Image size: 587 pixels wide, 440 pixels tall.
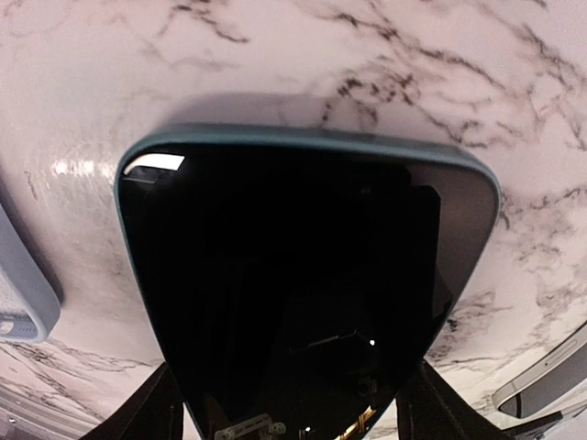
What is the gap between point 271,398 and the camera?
0.294 feet

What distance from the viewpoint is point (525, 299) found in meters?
0.081

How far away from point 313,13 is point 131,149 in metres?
0.040

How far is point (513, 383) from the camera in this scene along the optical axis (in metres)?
0.110

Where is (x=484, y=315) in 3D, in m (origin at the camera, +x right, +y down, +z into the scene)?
(0.063, 0.031, 0.083)

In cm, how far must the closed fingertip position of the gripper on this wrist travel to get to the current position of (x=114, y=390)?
7.6

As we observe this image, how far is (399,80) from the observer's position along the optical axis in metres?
0.050

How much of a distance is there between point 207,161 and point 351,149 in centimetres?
2.5

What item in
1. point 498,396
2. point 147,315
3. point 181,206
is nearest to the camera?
point 181,206

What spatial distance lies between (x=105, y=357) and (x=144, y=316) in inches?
1.39

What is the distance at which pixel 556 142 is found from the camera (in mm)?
54

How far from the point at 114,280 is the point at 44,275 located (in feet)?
0.085

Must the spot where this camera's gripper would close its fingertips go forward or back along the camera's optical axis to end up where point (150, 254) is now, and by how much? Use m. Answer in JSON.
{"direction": "back", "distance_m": 0.032}

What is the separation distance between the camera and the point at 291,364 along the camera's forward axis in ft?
0.265

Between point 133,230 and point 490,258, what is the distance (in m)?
0.086

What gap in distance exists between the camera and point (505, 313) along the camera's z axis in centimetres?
8.4

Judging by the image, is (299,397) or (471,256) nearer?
(471,256)

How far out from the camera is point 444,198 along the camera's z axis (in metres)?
0.057

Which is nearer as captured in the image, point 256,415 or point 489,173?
point 489,173

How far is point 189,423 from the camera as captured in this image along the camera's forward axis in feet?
0.389

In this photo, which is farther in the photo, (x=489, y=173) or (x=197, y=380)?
(x=197, y=380)

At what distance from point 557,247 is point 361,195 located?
0.233ft

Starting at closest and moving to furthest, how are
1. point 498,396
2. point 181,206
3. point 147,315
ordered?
point 181,206 → point 147,315 → point 498,396

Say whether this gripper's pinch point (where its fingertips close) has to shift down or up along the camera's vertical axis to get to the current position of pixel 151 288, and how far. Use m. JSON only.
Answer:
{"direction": "up", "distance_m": 0.036}

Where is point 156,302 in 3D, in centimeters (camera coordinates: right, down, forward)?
(-3.0, 2.0, 6.8)

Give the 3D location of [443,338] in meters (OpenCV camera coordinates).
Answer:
(0.050, 0.038, 0.087)

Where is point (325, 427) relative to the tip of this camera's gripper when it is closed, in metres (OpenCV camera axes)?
(0.014, 0.028, 0.008)
